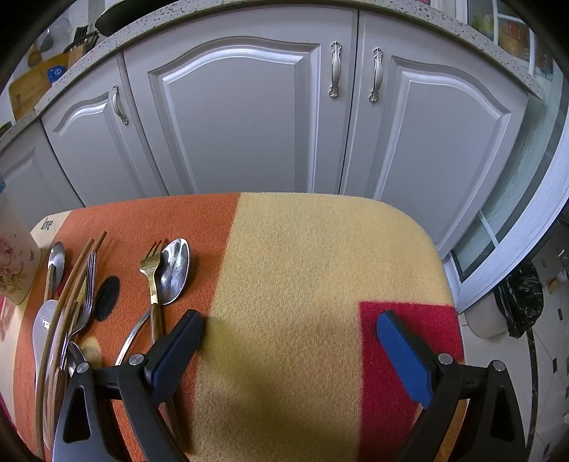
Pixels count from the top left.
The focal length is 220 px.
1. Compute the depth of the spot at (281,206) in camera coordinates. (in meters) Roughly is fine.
0.16m
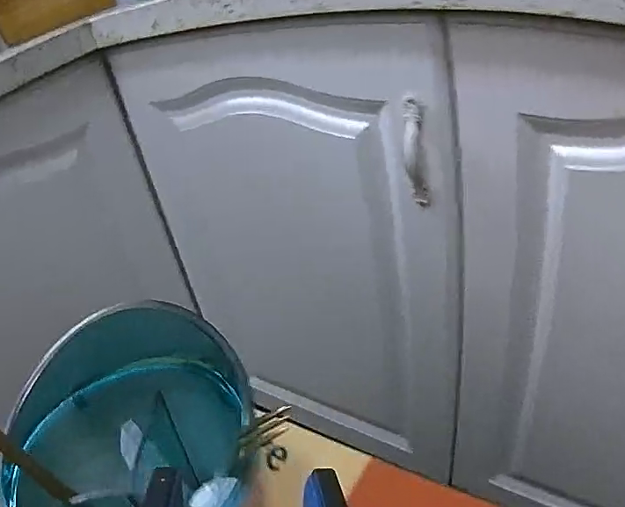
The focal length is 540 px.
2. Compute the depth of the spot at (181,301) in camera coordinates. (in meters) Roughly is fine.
0.86m
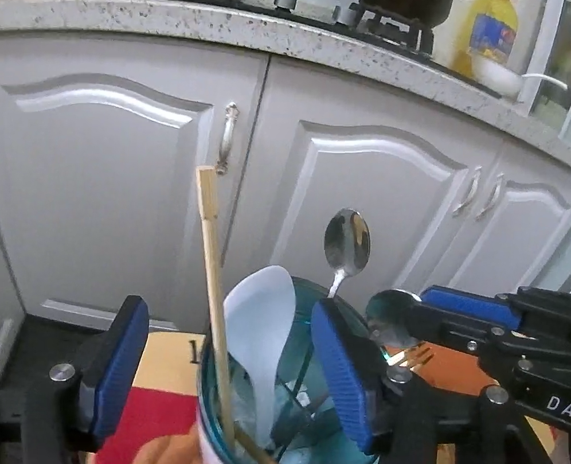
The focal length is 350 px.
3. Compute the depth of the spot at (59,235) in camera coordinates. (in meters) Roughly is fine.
0.55m
